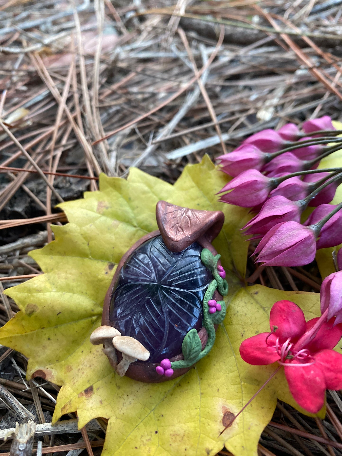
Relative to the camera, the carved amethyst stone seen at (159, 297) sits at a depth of 11.6 cm.
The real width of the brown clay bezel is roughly 2.8 cm.
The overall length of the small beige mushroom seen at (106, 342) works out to 1.1 cm.
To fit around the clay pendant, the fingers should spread 3.0 cm.
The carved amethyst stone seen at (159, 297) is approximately 2.9 cm in width.
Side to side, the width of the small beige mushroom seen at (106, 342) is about 0.7 cm.
